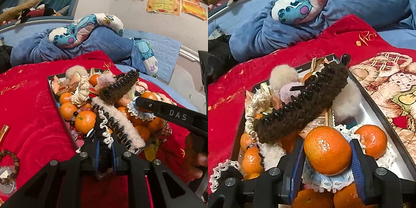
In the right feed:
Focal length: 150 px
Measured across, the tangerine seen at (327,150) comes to 3.0 cm.
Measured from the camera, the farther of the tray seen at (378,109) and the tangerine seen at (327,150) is the tray.
